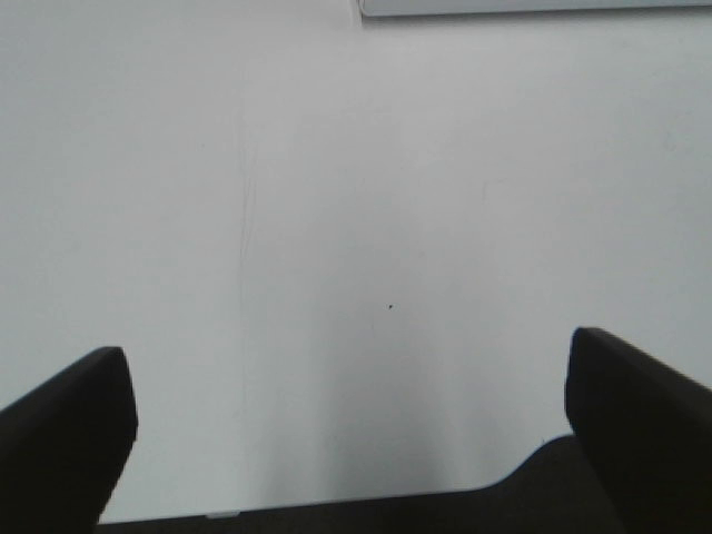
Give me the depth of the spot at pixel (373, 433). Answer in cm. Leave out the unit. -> 32.2
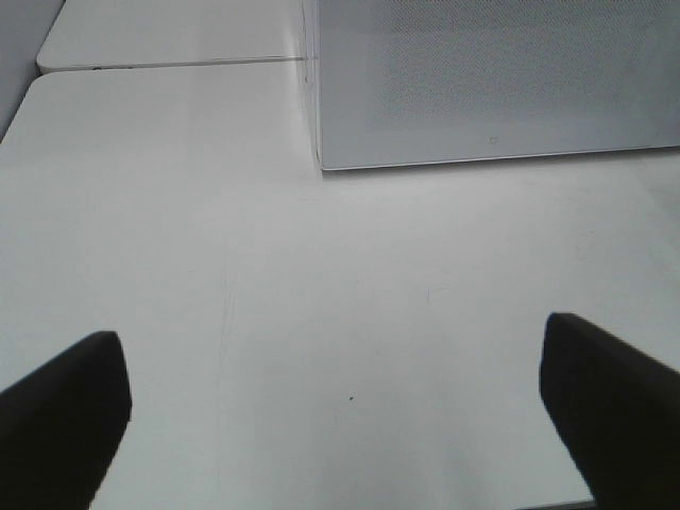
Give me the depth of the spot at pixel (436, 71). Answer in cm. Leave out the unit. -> 44.4
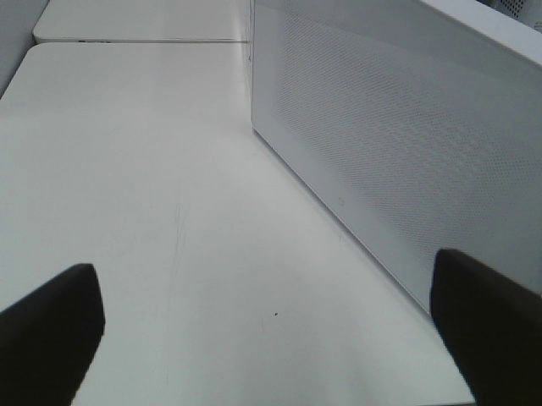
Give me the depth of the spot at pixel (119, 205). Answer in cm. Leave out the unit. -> 46.4
